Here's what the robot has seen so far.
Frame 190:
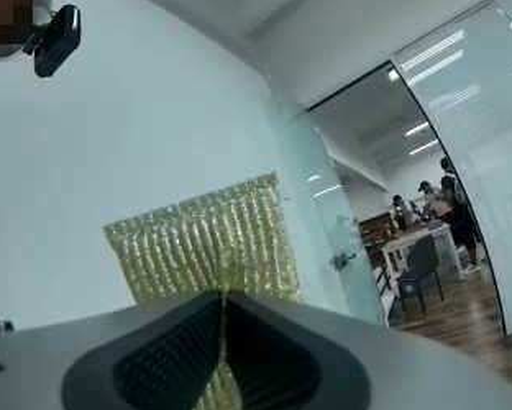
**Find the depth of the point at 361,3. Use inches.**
72.9 inches

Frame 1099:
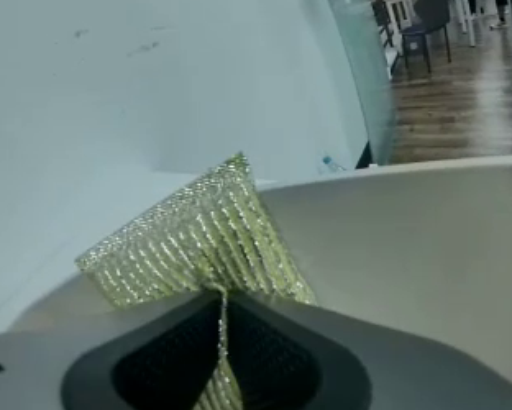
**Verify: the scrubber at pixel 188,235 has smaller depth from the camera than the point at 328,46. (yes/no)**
Yes

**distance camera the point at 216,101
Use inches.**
22.8 inches

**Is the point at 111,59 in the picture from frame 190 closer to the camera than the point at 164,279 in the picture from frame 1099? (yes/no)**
No

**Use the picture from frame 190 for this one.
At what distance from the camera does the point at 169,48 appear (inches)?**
39.5 inches

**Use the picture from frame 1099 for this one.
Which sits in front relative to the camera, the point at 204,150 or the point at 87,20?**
The point at 87,20

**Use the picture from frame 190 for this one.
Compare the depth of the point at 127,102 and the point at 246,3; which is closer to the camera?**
The point at 127,102

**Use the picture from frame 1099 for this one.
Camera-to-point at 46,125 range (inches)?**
12.6 inches

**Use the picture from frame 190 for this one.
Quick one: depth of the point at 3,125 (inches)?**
15.2 inches

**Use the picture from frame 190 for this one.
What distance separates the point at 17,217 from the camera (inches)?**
15.2 inches

